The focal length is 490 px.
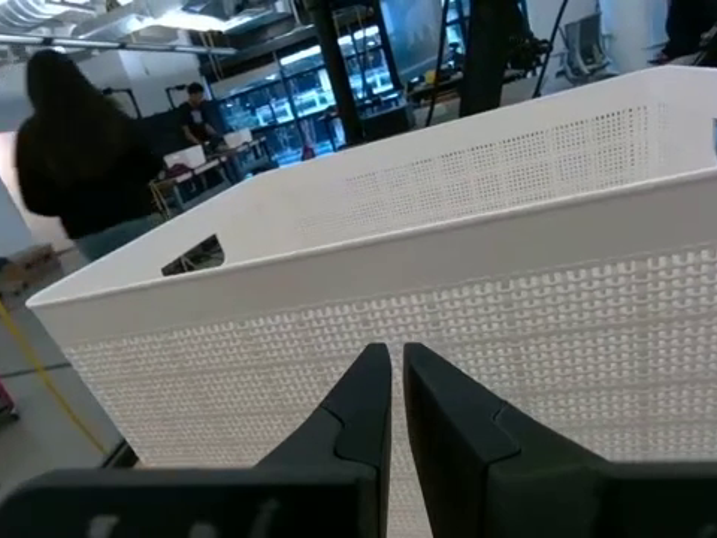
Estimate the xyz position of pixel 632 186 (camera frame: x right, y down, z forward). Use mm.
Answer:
(77, -23, 137)

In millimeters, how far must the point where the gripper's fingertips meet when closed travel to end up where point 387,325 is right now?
65

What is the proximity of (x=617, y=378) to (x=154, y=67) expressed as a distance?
5911 millimetres

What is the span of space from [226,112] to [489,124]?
534.9 cm

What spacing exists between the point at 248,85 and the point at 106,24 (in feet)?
4.907

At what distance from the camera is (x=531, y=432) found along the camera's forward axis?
0.215 feet

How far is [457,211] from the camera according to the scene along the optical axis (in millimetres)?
433

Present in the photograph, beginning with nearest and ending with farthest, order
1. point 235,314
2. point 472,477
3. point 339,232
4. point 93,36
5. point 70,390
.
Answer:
point 472,477
point 235,314
point 339,232
point 70,390
point 93,36

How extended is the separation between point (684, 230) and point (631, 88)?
0.928ft

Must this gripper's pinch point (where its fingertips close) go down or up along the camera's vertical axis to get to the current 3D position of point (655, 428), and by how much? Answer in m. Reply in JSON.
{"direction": "down", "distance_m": 0.035}

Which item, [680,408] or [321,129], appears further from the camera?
[321,129]

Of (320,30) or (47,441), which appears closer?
(320,30)

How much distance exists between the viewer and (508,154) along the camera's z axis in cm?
40.8

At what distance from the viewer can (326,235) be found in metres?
0.467

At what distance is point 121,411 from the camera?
0.235 m

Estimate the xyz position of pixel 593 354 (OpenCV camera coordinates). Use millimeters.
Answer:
(78, 28, 161)

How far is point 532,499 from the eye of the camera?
4.8cm

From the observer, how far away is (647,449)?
171 mm

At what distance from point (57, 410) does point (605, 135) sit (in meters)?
2.927

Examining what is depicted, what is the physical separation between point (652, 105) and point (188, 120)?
540.7 centimetres

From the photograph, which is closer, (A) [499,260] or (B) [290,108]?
(A) [499,260]

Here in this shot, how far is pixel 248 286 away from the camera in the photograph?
0.183m

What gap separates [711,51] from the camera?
0.572 metres

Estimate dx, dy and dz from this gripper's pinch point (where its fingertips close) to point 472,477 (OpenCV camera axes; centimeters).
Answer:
(0.8, 0.7, -4.6)

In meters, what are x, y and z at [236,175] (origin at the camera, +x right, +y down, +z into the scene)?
(-1.338, -1.023, 5.276)

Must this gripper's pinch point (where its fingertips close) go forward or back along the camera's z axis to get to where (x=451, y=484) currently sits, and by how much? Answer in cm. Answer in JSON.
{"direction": "back", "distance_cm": 3.7}

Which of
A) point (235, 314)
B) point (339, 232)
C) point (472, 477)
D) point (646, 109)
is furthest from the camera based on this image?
point (339, 232)
